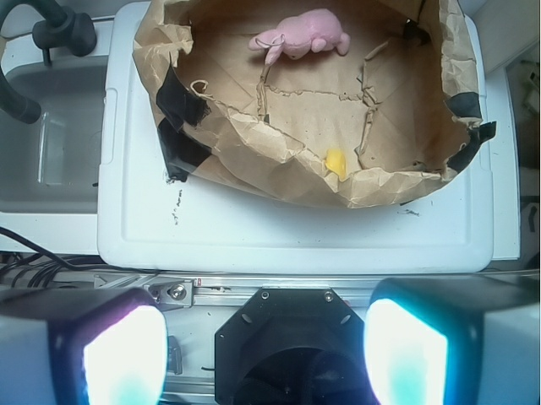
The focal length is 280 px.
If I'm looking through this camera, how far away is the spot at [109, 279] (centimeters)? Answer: Approx. 29 centimeters.
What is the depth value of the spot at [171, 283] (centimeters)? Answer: Approx. 28 centimeters.
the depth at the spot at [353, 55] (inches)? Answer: Approx. 11 inches.
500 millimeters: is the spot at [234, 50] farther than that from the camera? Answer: No.
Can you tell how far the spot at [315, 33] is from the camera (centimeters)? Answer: Approx. 26 centimeters.
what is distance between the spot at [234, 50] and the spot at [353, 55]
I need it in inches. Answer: Approx. 5 inches.
